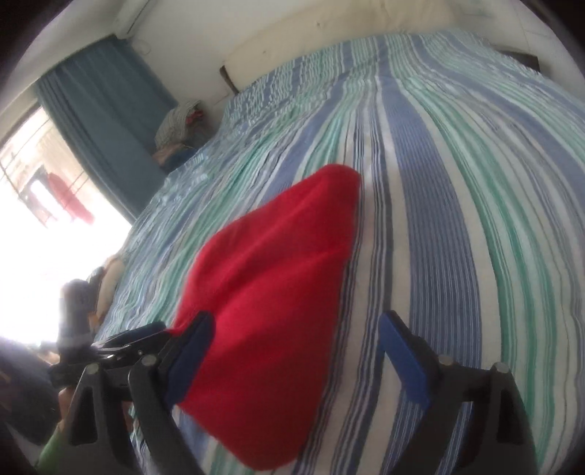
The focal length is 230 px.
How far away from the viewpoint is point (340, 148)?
311 mm

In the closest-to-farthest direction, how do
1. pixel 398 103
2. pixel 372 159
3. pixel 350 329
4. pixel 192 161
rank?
pixel 350 329
pixel 372 159
pixel 398 103
pixel 192 161

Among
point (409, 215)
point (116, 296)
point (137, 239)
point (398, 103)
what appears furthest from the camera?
point (137, 239)

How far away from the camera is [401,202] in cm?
18.6

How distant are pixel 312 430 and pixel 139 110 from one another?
2.375 metres

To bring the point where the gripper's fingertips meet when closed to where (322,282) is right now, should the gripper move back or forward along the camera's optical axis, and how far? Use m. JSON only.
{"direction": "forward", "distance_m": 0.036}

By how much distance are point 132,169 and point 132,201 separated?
259mm

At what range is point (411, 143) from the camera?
0.749 feet

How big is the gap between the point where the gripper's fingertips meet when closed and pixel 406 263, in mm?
86

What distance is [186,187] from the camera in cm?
72.4

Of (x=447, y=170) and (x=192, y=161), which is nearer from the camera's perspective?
(x=447, y=170)

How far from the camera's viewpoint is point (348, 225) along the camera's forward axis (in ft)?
0.641

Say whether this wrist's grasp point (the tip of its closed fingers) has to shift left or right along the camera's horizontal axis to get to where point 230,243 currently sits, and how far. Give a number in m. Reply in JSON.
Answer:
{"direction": "left", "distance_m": 0.071}

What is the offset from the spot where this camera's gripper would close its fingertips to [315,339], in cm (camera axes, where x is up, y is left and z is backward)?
(-2.5, -1.2, -1.3)

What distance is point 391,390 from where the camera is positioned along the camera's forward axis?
0.103 meters

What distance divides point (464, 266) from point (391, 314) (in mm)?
73

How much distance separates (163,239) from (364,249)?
1.650 feet

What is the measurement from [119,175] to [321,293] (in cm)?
184.7

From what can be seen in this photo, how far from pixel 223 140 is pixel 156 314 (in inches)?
37.88

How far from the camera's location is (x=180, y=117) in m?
1.507

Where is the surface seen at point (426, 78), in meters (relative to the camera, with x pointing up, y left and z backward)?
(0.442, -0.338, -0.382)

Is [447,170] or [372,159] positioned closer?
[447,170]

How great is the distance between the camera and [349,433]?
9.6 centimetres

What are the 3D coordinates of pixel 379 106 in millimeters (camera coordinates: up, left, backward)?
(278, -164, -354)

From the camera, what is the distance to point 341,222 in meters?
0.194

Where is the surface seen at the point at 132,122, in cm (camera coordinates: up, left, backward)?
(111.8, 145.1, -135.6)

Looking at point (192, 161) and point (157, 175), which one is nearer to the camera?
point (192, 161)
